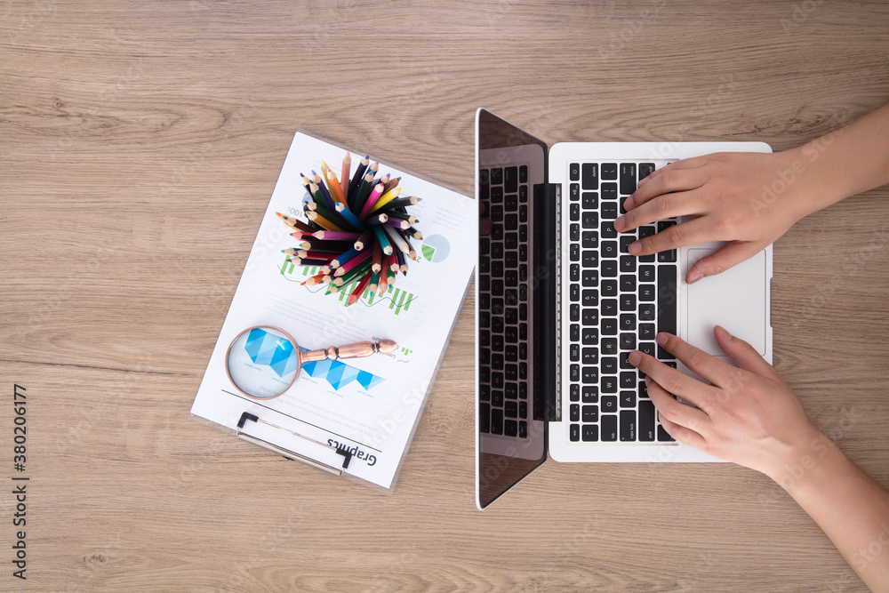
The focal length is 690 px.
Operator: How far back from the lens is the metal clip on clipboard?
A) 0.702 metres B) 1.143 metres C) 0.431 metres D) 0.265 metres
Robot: A
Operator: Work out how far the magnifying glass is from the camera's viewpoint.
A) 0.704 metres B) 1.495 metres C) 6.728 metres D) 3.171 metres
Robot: A
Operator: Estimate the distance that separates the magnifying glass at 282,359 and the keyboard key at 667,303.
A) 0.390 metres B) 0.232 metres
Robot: A
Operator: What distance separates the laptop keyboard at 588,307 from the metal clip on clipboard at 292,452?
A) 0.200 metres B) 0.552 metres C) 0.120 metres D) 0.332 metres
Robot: D
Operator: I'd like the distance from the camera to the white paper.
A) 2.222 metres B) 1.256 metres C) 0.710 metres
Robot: C
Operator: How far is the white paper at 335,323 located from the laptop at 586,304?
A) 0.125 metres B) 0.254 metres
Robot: B
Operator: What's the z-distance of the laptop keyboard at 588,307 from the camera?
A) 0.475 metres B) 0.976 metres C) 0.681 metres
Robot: C
